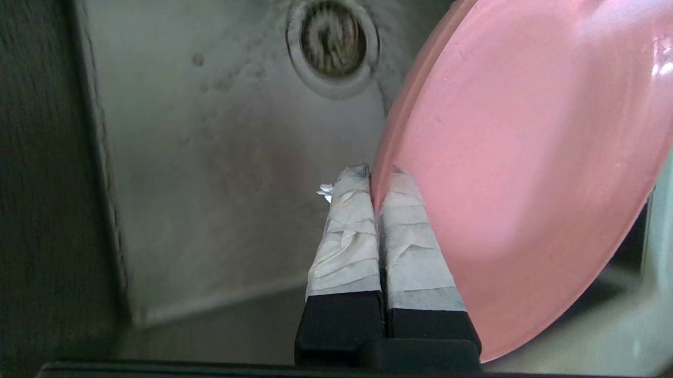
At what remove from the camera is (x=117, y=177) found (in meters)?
0.297

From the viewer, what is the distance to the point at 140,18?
294 millimetres

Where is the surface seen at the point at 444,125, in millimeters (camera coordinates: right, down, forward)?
(46, -30, 149)

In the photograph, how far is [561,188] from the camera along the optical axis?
20.1 cm

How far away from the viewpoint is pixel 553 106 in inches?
6.80

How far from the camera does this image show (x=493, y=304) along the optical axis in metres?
0.200

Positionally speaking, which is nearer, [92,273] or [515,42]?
[515,42]

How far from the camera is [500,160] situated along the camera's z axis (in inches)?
6.80

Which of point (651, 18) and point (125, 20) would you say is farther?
point (125, 20)

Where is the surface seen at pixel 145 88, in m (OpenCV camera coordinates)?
(-0.172, -0.094, 0.302)

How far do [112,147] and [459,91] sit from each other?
288 millimetres

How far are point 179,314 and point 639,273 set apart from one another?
1.579ft

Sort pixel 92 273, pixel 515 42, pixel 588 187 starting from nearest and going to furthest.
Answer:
1. pixel 515 42
2. pixel 588 187
3. pixel 92 273

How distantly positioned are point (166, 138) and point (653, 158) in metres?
0.360

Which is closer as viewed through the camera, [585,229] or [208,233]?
[585,229]

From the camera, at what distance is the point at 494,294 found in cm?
20.1

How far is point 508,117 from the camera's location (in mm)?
162

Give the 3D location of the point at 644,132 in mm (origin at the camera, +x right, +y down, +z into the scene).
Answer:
(171, -35, 189)

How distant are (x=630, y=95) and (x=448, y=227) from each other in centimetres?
12.4

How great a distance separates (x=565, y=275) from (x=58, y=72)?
1.277ft

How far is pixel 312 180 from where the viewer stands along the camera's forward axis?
0.398 metres

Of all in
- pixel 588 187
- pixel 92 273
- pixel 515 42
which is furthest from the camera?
pixel 92 273

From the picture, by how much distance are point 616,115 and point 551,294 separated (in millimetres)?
109
